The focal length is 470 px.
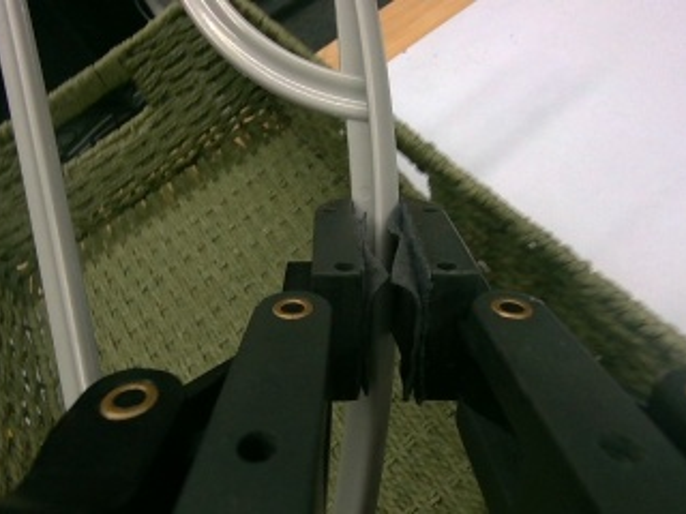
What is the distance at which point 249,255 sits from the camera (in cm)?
33.2

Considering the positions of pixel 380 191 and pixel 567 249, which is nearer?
pixel 380 191

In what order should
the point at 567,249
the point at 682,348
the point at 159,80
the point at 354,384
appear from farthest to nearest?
1. the point at 159,80
2. the point at 567,249
3. the point at 682,348
4. the point at 354,384

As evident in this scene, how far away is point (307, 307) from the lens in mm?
76

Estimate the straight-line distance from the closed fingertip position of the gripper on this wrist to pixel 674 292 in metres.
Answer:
0.221

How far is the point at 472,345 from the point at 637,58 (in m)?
0.370

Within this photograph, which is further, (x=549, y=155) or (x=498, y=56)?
(x=498, y=56)

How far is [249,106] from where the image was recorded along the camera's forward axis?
39.0 centimetres

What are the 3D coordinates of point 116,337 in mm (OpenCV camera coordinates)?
(-158, 56, 324)

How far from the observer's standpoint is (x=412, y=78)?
0.396 m

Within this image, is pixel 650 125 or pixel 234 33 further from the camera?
pixel 650 125

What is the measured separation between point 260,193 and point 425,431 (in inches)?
8.40

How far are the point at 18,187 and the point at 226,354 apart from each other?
202mm

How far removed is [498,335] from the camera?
0.070m

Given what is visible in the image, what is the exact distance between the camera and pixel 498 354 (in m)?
0.066

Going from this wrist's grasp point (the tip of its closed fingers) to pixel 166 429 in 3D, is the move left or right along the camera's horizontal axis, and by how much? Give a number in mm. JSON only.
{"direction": "left", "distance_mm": 32}

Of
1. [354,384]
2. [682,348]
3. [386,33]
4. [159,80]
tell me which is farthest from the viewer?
[386,33]

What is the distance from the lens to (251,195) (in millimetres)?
363

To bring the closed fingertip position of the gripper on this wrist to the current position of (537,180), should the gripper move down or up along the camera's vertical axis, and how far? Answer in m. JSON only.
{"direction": "up", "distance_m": 0.053}

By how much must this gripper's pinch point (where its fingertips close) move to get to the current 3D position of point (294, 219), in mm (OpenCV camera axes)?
(-46, -29, 228)

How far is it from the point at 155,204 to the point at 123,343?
122 mm

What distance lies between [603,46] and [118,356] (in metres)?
0.426

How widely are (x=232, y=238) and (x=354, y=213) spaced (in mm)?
255

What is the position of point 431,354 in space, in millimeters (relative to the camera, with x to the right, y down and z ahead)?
(16, 17, 83)

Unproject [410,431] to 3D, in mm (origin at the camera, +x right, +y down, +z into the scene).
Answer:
(36, 92, 244)

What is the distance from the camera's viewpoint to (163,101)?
13.83 inches

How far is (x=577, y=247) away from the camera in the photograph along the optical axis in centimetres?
27.9
